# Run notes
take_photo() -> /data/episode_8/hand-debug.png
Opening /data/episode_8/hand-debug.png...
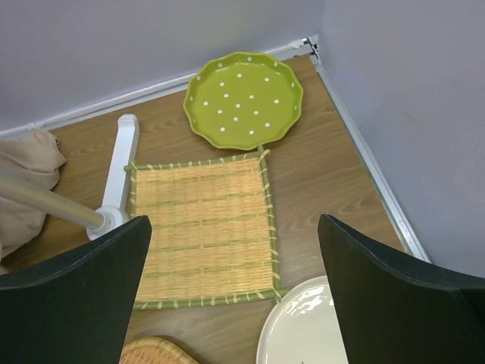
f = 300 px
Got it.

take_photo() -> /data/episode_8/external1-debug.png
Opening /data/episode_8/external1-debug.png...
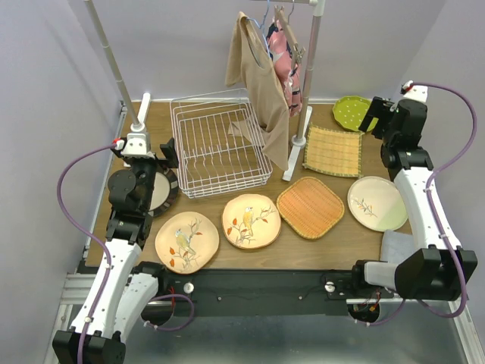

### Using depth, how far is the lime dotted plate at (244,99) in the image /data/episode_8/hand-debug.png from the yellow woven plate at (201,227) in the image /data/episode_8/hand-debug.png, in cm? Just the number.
22.8

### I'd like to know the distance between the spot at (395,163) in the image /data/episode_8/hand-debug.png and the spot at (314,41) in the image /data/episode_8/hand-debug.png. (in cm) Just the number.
28.5

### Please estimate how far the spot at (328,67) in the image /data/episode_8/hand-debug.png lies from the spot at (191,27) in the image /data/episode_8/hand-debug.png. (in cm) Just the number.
24.7

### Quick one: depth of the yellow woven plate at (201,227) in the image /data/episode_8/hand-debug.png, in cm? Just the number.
43.2

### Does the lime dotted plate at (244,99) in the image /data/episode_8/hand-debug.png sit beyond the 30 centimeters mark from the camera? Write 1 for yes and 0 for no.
1

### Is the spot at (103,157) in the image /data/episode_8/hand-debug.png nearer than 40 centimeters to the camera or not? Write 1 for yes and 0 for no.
0

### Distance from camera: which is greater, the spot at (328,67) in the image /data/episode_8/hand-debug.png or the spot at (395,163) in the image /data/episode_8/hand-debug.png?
spot at (328,67) in the image /data/episode_8/hand-debug.png

